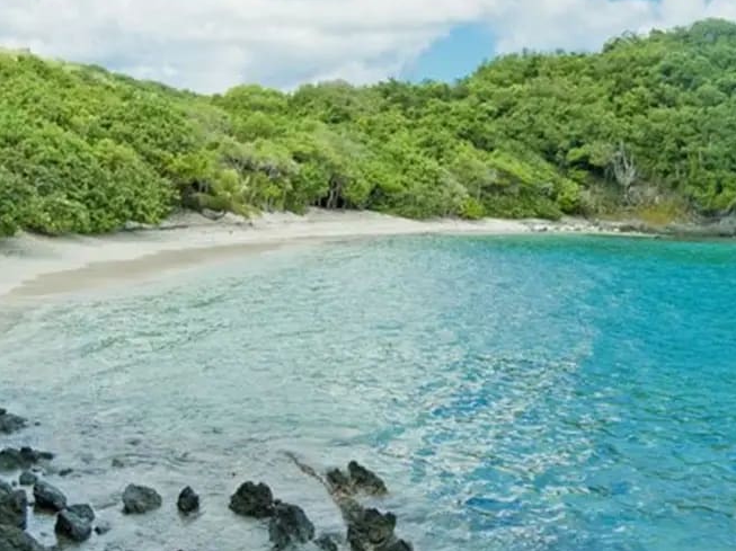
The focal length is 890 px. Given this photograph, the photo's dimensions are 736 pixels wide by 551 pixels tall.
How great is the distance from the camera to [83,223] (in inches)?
1522

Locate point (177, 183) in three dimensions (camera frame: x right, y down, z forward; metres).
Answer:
(-11.23, -5.44, 51.86)

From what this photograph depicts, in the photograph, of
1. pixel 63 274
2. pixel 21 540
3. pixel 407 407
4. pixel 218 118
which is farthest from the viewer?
pixel 218 118

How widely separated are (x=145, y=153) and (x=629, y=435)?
39.4 metres

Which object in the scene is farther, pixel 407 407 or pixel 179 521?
pixel 407 407

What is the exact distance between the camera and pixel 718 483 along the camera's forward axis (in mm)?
12683

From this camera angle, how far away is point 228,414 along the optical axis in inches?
572

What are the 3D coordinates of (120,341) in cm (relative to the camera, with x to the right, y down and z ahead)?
(-556, 149, 1981)

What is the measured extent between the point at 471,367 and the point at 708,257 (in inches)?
1642

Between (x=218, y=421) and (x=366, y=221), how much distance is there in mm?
57217

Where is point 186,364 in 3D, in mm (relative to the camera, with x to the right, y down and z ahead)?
(-3699, 1812, 18098)

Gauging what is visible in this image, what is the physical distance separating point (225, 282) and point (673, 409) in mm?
18706

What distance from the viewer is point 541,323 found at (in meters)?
26.7

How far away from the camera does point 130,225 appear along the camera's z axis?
46.3m

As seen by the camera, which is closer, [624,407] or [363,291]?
[624,407]

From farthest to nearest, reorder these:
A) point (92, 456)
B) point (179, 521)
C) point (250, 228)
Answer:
point (250, 228)
point (92, 456)
point (179, 521)

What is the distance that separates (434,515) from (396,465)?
6.15ft

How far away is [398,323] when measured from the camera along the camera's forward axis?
83.2ft

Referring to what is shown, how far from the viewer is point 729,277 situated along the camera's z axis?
44.1m

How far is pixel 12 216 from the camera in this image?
105 ft

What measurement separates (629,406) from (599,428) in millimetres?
2012

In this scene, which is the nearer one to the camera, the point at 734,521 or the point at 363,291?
the point at 734,521

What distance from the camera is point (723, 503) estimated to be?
11935mm
